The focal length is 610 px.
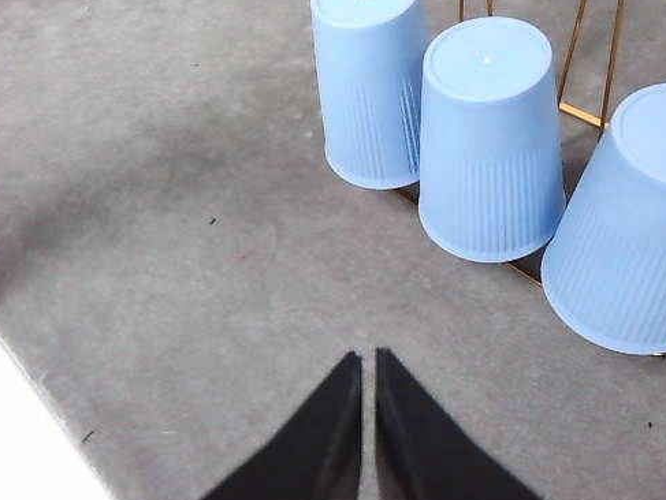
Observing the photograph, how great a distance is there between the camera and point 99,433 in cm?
37.9

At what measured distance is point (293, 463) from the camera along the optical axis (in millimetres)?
82

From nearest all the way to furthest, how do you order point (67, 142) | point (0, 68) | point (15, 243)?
1. point (15, 243)
2. point (67, 142)
3. point (0, 68)

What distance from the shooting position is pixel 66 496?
1.192 ft

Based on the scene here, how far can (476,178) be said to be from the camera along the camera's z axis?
27.8 cm

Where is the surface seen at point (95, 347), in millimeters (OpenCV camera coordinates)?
(-154, 63, 413)

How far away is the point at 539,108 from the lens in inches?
10.18

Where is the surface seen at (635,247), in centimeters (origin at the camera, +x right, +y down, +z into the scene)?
(11.2, -0.1, 22.4)

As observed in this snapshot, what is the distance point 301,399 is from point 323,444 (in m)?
0.28

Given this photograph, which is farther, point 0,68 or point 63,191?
point 0,68

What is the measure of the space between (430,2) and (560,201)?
0.29m

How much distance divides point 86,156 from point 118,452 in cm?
25.5

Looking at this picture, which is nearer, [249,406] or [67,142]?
[249,406]

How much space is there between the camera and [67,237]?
0.47 metres

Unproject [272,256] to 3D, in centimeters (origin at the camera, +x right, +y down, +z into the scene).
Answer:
(-4.1, 0.4, 41.9)

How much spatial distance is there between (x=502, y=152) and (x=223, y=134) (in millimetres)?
283

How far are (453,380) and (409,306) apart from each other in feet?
0.17

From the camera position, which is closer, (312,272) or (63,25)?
(312,272)

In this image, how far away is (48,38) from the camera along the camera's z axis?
2.044 feet

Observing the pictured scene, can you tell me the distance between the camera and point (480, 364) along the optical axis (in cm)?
34.6

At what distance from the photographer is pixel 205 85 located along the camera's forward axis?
1.743 feet

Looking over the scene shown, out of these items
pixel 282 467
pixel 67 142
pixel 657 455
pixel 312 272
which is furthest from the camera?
pixel 67 142

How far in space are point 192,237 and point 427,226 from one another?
19.1cm
